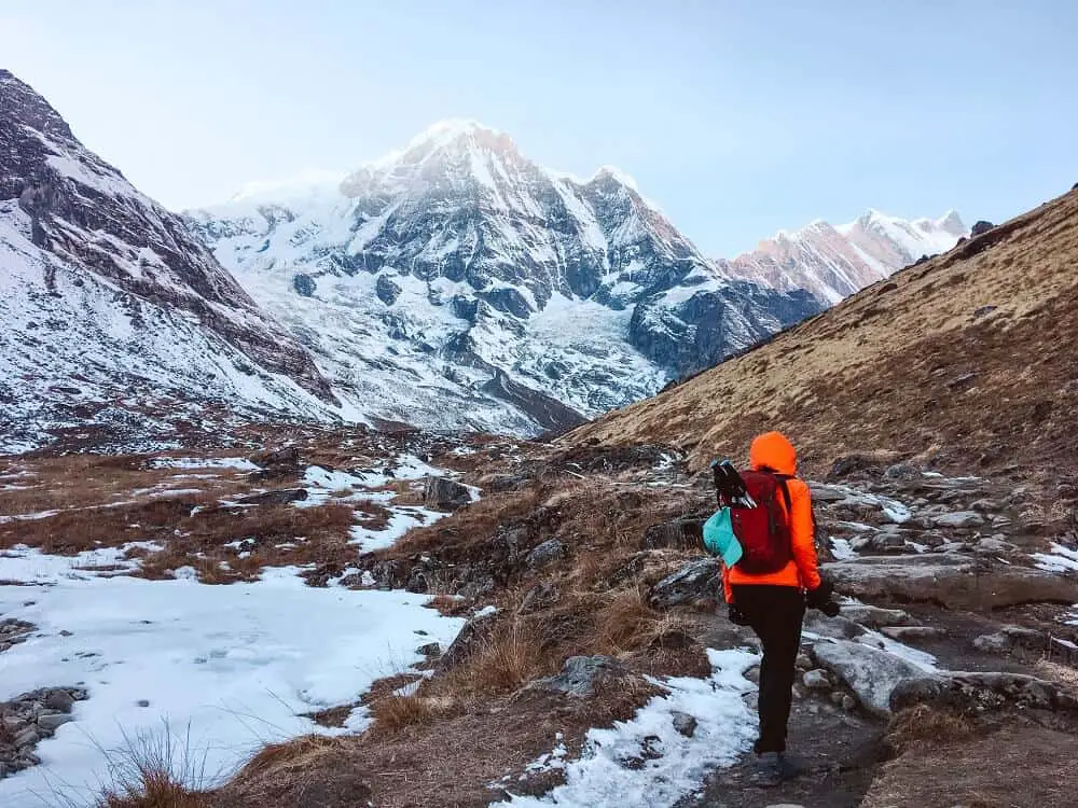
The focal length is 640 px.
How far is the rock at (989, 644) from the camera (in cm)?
661.7
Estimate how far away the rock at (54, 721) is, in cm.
703.9
